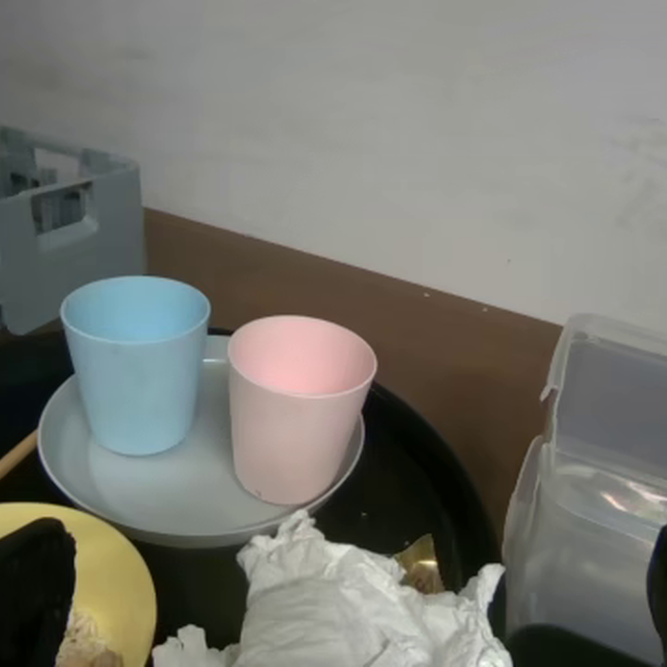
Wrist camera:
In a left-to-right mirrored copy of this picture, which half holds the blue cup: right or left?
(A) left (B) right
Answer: (B)
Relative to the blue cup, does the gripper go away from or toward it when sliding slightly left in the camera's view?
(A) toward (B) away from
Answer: (A)
